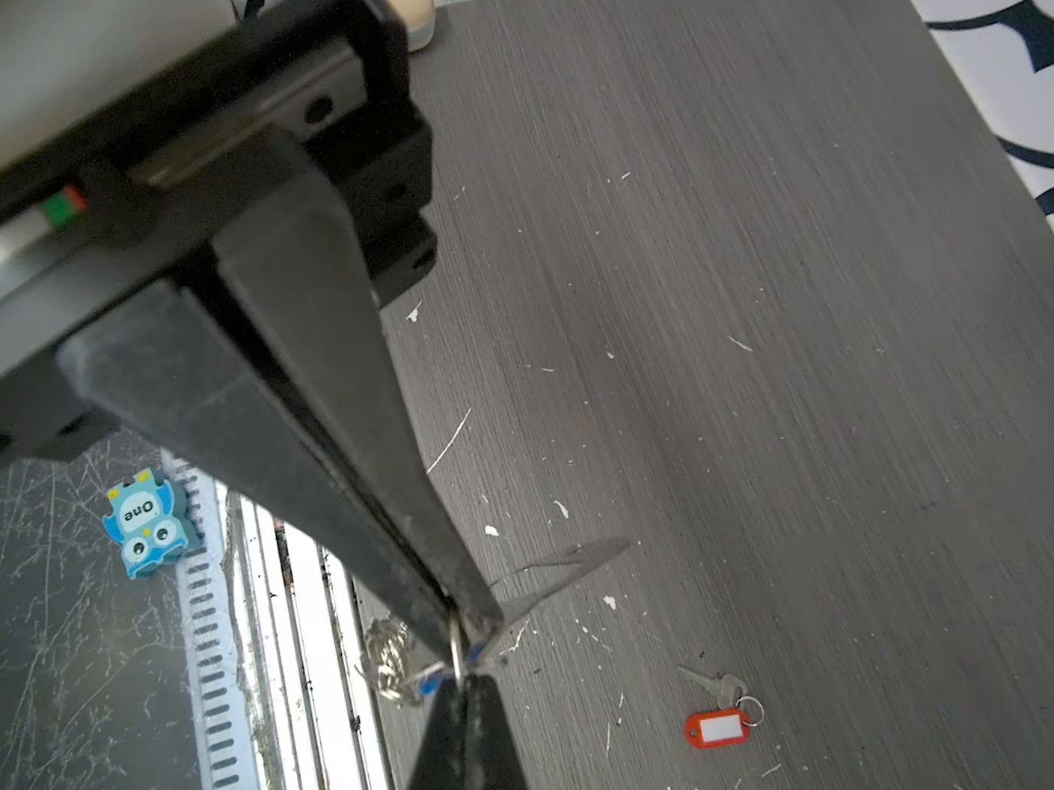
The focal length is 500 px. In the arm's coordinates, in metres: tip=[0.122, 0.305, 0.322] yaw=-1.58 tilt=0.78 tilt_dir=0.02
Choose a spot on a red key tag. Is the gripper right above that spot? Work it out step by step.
Red key tag: pixel (715, 729)
Where the gripper would land: (470, 613)
Gap right in the image: about 0.181 m
Gap up in the image: about -0.074 m
Image right, in the arm's axes = (cos(yaw), sin(yaw)) = (cos(-1.58), sin(-1.58)) = (-0.009, -1.000)
Image up, in the arm's axes = (-sin(yaw), cos(yaw)) = (1.000, -0.009)
Move = gap right * image right + gap up * image up = 0.181 * (-0.009, -1.000) + (-0.074) * (1.000, -0.009) = (-0.076, -0.180) m
New position = tip + move = (0.122, 0.305) + (-0.076, -0.180) = (0.046, 0.125) m
Distance to move = sqrt((-0.076)^2 + (-0.180)^2) = 0.195 m
Lined up (within 0.02 m)? 0.195 >= 0.02, so no
